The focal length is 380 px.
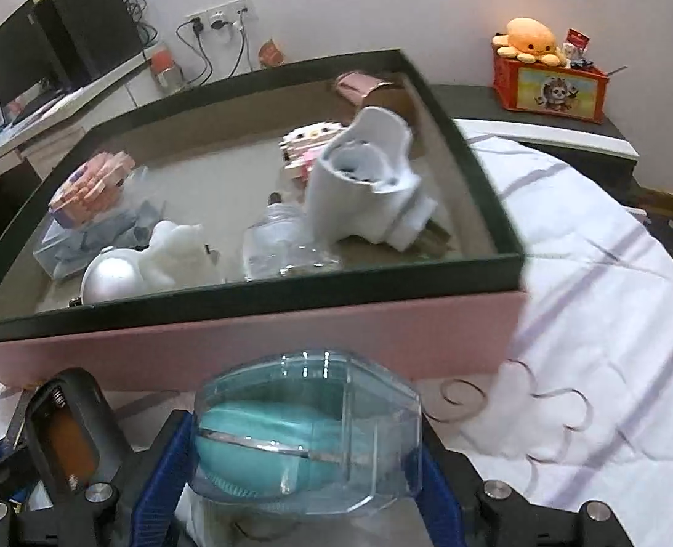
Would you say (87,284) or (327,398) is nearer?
(327,398)

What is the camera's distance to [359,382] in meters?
0.085

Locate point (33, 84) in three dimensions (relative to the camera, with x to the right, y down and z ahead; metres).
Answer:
(-1.185, -0.840, 1.041)

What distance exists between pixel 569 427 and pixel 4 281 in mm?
315

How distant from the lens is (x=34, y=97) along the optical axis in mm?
1176

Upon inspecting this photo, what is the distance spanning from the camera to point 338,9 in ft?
3.263

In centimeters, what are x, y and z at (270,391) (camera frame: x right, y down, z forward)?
(-1.5, 2.7, 8.4)

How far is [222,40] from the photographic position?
1097 mm

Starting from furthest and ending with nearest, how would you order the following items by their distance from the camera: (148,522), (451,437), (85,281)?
(85,281)
(451,437)
(148,522)

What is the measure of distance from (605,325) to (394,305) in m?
0.108

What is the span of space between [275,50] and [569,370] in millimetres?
1244

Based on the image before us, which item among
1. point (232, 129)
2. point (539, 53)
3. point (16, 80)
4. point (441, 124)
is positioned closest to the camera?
point (441, 124)

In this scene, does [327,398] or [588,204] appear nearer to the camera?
[327,398]

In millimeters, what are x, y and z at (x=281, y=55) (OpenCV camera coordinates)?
(-160, -730, 1103)

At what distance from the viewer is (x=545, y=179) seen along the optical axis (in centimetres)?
20.6

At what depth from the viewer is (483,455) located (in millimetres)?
114

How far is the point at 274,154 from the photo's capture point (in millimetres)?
271

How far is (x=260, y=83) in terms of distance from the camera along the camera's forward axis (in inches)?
10.76

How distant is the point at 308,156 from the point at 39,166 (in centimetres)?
117.4

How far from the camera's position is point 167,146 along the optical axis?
301 millimetres

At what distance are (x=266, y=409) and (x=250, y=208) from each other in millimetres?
166

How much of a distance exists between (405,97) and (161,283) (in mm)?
196
